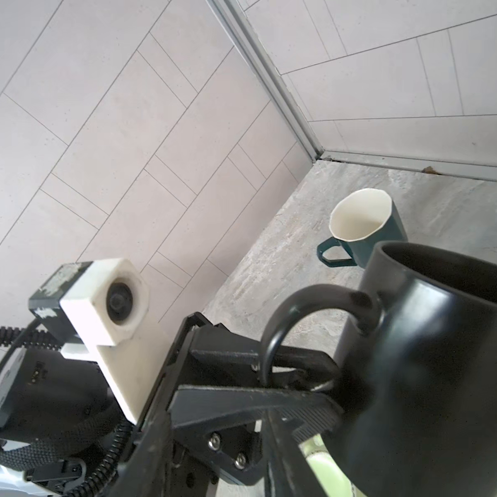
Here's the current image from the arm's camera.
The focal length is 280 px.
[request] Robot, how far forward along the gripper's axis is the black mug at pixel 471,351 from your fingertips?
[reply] 0.8 cm.
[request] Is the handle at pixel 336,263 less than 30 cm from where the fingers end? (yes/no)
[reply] No.
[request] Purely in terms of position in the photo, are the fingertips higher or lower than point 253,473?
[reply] Higher.
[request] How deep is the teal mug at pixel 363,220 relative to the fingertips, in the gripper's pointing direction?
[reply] 35.5 cm.
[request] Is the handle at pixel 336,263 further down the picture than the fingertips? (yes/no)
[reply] No.
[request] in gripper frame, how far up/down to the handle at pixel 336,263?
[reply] Down 10.7 cm.
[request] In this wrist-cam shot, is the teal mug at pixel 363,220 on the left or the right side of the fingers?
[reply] Right.
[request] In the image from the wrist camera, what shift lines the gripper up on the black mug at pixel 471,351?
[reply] Right 8.5 cm and up 2.4 cm.
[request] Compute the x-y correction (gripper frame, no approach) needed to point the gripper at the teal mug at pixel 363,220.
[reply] Right 23.7 cm and down 4.6 cm.
